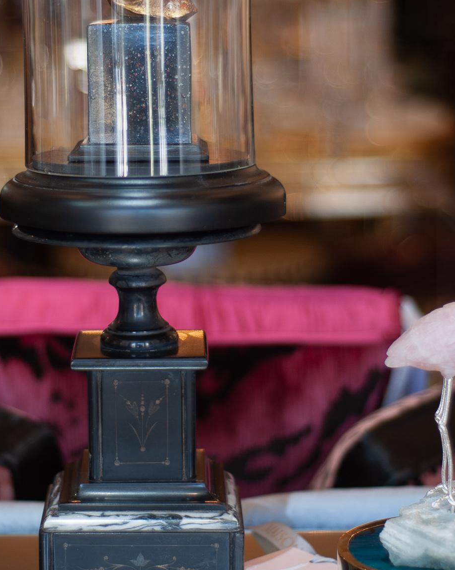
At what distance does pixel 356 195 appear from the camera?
3.67 m

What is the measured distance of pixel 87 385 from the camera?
1220 mm

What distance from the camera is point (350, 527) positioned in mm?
1441

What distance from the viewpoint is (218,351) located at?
70.2 inches

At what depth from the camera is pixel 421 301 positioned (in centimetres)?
382

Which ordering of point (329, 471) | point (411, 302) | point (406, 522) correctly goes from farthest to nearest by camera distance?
point (411, 302), point (329, 471), point (406, 522)

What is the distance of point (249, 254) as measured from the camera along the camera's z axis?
12.2 feet

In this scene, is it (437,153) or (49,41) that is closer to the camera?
(49,41)

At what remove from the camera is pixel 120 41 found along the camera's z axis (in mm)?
1164

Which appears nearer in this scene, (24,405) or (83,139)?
(83,139)

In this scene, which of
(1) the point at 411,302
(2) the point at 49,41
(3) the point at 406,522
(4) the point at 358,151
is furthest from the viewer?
(4) the point at 358,151

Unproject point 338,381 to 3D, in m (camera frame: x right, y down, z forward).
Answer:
(0.15, 0.13, 1.78)

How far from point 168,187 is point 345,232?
9.32ft

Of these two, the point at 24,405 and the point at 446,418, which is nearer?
the point at 446,418

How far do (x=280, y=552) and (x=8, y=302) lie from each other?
65cm

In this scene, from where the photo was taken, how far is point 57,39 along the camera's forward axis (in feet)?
4.32

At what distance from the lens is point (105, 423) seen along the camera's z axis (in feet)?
3.85

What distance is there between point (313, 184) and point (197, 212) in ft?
8.40

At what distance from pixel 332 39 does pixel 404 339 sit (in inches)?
120

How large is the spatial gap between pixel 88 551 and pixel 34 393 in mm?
654

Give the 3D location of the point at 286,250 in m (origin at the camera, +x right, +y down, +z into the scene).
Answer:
(0.17, -0.10, 3.77)

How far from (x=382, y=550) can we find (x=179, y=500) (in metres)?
0.18

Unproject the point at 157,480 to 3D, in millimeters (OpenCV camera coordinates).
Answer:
(-63, 174, 1183)
